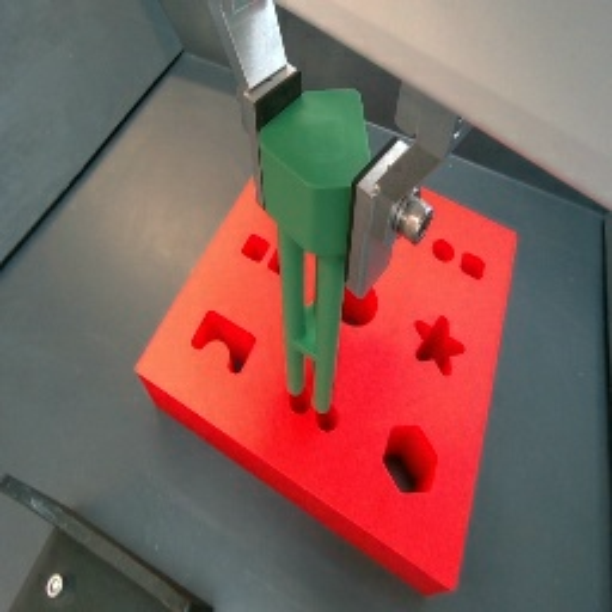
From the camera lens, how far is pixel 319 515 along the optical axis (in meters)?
0.255

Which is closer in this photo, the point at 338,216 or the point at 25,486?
the point at 338,216

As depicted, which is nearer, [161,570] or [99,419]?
[161,570]

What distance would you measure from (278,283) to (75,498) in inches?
7.43

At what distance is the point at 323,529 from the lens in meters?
0.264

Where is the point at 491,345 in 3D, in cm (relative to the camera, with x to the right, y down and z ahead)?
(14.2, 2.2, 27.4)

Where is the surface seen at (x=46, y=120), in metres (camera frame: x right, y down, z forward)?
(-0.259, -0.143, 0.379)

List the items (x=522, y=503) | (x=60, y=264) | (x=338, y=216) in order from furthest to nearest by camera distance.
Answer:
(x=60, y=264) → (x=522, y=503) → (x=338, y=216)

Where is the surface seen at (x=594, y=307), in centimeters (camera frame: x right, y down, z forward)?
(28.2, 0.1, 35.3)

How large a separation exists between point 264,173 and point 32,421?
27.1cm

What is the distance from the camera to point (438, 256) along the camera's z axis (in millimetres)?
326

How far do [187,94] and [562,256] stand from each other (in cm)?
44.7

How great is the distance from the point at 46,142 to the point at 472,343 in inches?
16.73

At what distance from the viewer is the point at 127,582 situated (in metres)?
0.241

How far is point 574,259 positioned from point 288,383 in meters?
0.330

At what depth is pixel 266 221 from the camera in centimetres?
31.6

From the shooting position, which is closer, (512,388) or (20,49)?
(512,388)

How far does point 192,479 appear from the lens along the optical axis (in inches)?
10.85

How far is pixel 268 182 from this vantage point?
0.132 metres

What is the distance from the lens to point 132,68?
0.446 meters

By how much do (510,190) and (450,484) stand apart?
29.2 centimetres

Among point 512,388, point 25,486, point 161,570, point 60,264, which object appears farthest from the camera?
point 60,264

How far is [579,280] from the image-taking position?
36.5cm
